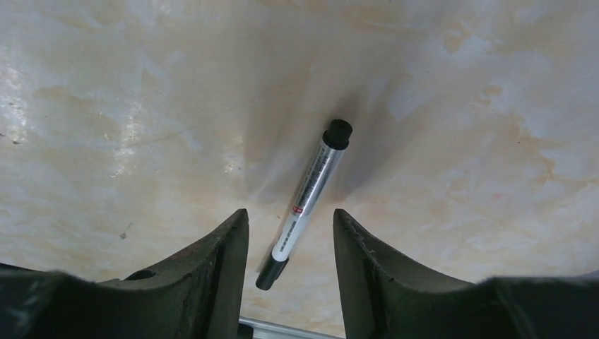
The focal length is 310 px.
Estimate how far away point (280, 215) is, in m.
0.168
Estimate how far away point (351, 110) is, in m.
0.118
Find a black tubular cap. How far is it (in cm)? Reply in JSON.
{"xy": [335, 137], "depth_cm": 12.0}
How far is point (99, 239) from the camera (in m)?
0.188
